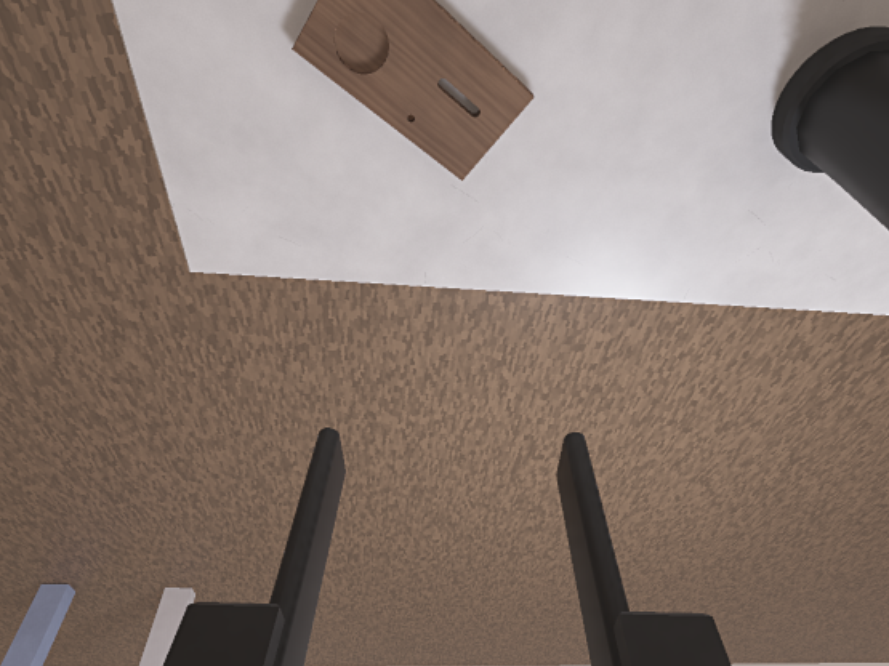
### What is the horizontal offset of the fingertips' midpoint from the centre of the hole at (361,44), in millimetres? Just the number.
45

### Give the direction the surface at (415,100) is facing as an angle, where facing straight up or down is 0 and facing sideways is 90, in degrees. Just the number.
0

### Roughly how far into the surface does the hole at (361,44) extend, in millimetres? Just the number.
5

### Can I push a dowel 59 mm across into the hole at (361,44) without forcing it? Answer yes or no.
no

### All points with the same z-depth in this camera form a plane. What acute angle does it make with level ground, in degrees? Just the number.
42

